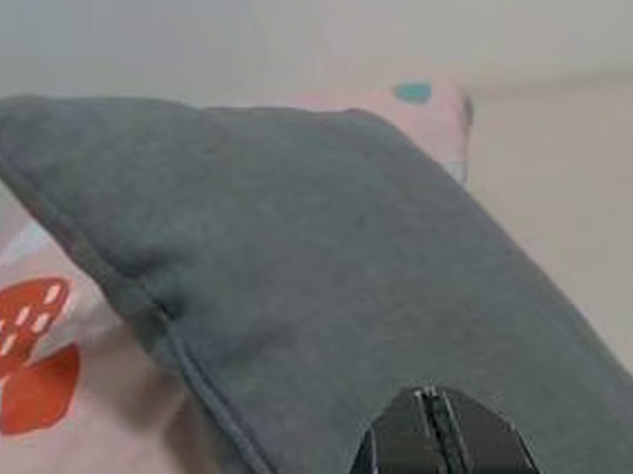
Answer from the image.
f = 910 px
Tell me the distance between the camera and pixel (177, 173).
a: 84 cm
b: 25 cm
c: 56 cm
d: 37 cm
Answer: d: 37 cm
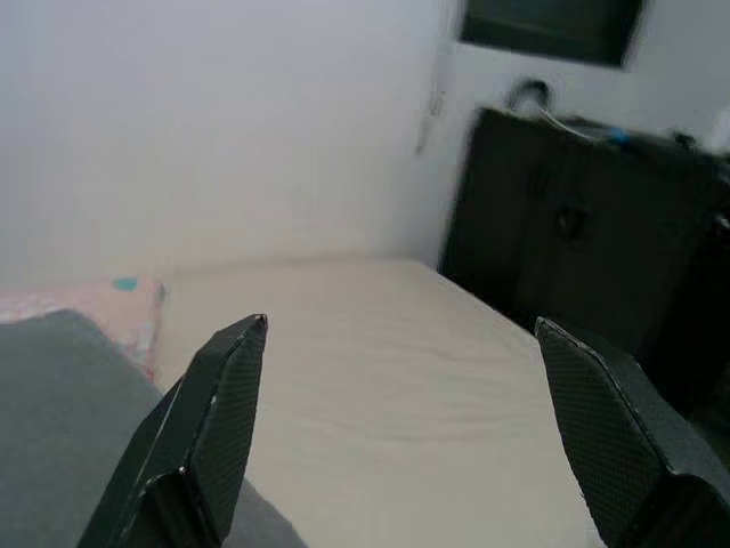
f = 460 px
Tell me the distance between the camera and pixel (437, 96).
a: 76 cm
b: 111 cm
Answer: b: 111 cm
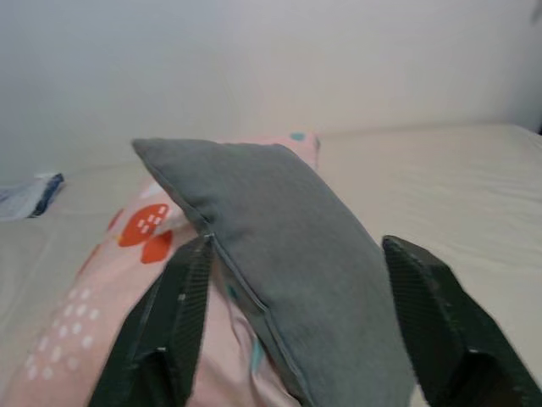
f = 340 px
Tell me the distance between the camera and pixel (428, 36).
a: 91 cm
b: 189 cm
c: 44 cm
d: 21 cm
Answer: a: 91 cm
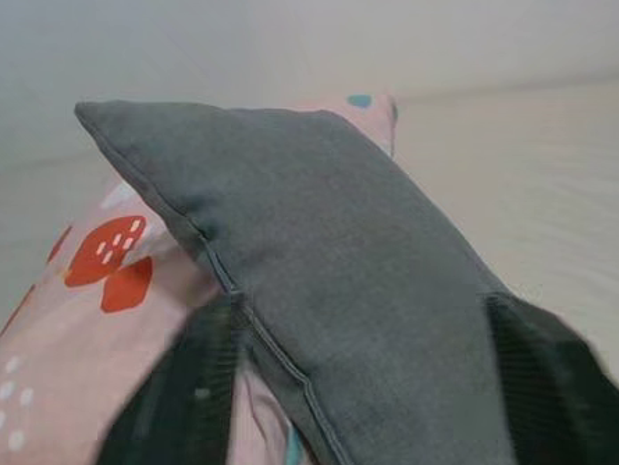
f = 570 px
Tell me the distance between the camera and pixel (267, 450).
a: 4 cm
b: 8 cm
c: 17 cm
d: 36 cm
Answer: d: 36 cm
